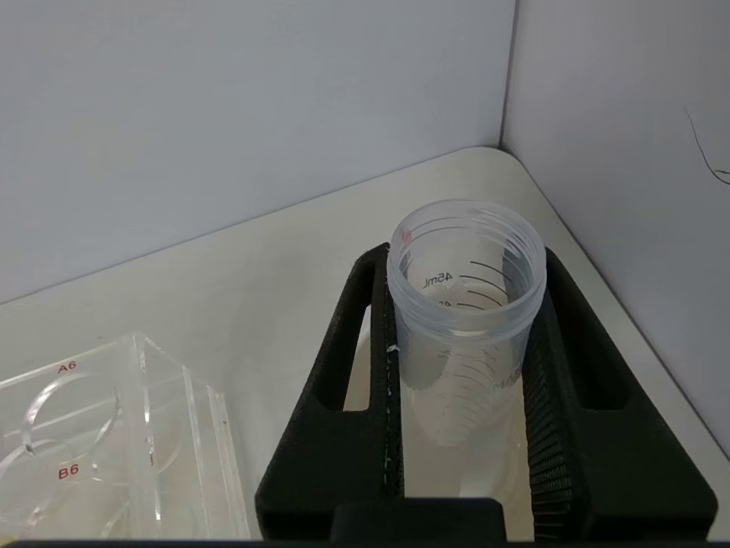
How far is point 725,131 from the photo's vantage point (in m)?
0.14

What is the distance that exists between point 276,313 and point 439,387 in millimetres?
164

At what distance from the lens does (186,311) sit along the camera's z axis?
270mm

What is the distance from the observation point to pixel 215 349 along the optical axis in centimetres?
25.5

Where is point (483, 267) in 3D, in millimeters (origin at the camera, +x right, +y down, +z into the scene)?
(30, -2, 123)

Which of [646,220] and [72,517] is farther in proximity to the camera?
[646,220]

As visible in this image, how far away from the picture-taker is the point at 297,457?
76 millimetres

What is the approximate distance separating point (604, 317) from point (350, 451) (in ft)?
0.65

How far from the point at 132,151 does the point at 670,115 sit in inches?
8.87

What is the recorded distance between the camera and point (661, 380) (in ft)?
0.70

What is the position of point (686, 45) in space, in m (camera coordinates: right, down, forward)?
(0.102, -0.073, 0.147)

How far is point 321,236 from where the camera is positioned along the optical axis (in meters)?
0.28

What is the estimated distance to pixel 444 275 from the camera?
0.413 ft

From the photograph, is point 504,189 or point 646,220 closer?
point 646,220

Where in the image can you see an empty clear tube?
(466,320)

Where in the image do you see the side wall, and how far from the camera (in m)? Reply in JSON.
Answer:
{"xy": [684, 190], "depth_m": 0.168}

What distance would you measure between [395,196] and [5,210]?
0.19 m

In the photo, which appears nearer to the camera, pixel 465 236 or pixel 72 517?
pixel 465 236

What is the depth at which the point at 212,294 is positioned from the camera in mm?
273
